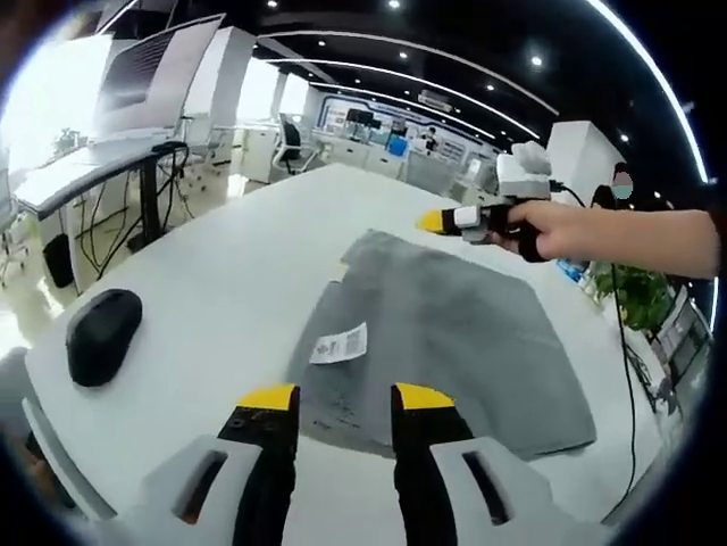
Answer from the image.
1. For this image, determine the depth of the white table @ (227, 273). Answer in a sentence.
From the viewpoint of this photo, the white table @ (227, 273) is 23.2 cm away.
2. Now determine: the spot at pixel (148, 291) or the spot at pixel (552, 315), which is farther from the camera? Answer in a sentence.
Comparing how far the spot at pixel (148, 291) and the spot at pixel (552, 315) are from the camera, the farther is the spot at pixel (552, 315).
3. Could you figure out which of the spot at pixel (389, 308) and the spot at pixel (523, 124) is farther away? Answer in a sentence.
Measured from the camera, the farther of the spot at pixel (389, 308) and the spot at pixel (523, 124) is the spot at pixel (523, 124).
4. Please identify which of the spot at pixel (285, 148) and the spot at pixel (329, 275) is nearest the camera. Answer in a sentence.
Comparing the spot at pixel (285, 148) and the spot at pixel (329, 275), the smaller distance from the camera belongs to the spot at pixel (329, 275).
5. For this image, determine the depth of the spot at pixel (175, 395). Answer in a sentence.
Relative to the camera, the spot at pixel (175, 395) sits at a depth of 11.6 cm.
6. how far apart the white table @ (227, 273) and the spot at pixel (175, 395)
Answer in a sentence.
Between the white table @ (227, 273) and the spot at pixel (175, 395), the distance is 14.4 cm.
